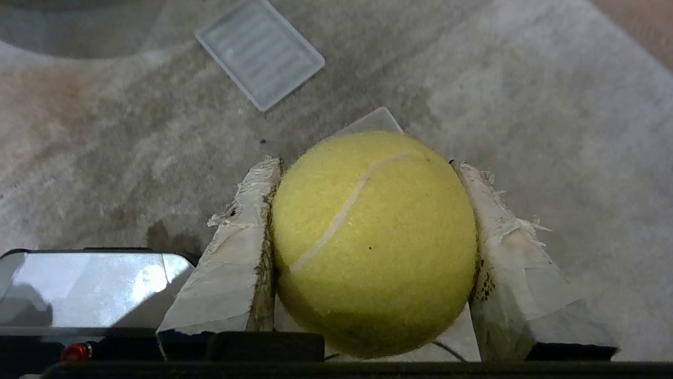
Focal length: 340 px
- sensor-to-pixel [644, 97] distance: 72.5 centimetres
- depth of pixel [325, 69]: 76.4 centimetres
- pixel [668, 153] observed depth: 69.9 centimetres
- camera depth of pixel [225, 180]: 71.4 centimetres
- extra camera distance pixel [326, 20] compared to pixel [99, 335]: 38.3 centimetres
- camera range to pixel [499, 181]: 68.7 centimetres
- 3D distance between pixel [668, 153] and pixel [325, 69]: 75.1 centimetres
